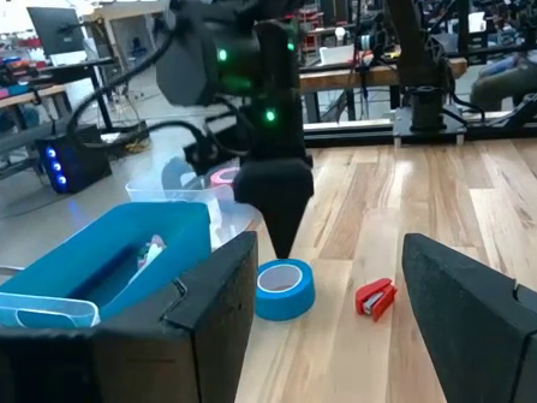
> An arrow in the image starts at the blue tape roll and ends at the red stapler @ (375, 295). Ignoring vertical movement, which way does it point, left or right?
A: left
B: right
B
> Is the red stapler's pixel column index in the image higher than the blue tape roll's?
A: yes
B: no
A
